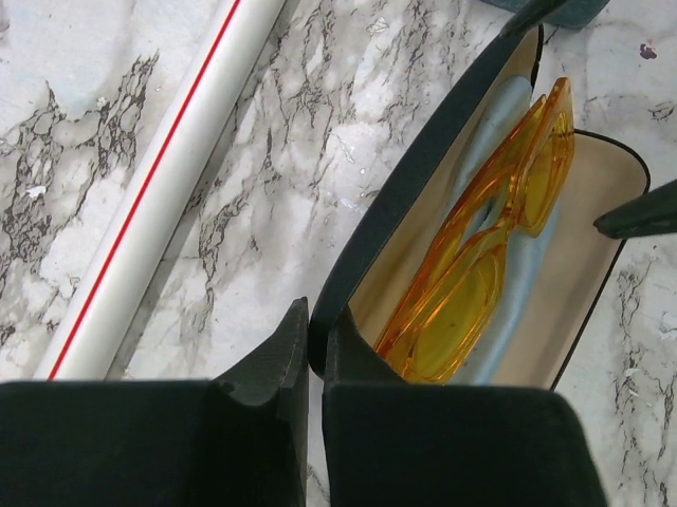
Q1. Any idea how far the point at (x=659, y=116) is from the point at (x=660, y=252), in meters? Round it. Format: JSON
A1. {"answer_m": 0.07}

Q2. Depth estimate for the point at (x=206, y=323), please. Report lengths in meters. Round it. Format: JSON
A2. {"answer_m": 0.20}

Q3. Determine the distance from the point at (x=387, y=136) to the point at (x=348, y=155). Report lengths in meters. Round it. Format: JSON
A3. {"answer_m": 0.02}

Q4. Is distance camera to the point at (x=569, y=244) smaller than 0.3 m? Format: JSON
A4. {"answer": true}

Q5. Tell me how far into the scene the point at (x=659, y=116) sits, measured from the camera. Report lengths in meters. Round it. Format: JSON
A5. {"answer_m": 0.21}

